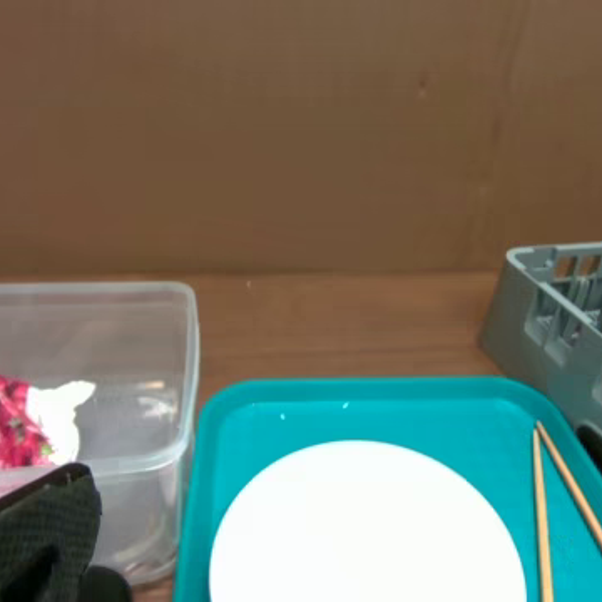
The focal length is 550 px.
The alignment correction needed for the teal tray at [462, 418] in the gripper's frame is 87 millimeters to the right and 224 millimeters down.
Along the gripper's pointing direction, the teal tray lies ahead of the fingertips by 307 millimeters.
